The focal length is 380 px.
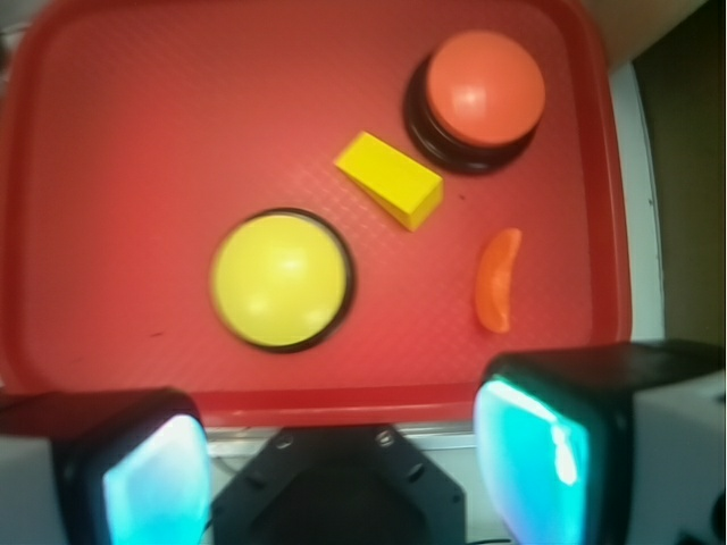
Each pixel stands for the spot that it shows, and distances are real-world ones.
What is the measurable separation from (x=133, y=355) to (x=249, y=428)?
0.282ft

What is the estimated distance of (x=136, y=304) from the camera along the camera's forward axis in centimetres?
23.1

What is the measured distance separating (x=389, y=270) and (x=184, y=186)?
0.141 meters

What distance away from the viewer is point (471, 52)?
0.201 metres

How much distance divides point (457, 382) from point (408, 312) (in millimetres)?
54

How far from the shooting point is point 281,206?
238 mm

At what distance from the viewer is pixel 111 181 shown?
23.4 centimetres

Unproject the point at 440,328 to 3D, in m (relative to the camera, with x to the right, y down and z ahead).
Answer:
(0.061, 0.032, 0.239)

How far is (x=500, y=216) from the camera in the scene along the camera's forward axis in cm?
24.6

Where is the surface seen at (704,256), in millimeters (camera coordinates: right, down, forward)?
(232, -14, 219)

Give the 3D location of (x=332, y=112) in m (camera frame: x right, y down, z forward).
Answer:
(-0.008, -0.108, 0.242)

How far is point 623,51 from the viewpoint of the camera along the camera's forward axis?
231mm

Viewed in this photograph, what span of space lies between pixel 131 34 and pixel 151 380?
0.233 meters

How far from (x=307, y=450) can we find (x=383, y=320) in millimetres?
89

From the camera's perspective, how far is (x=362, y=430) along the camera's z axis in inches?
8.56

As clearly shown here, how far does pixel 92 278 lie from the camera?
0.757 feet

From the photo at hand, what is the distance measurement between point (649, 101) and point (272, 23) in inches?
10.85

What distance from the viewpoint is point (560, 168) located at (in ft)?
0.819
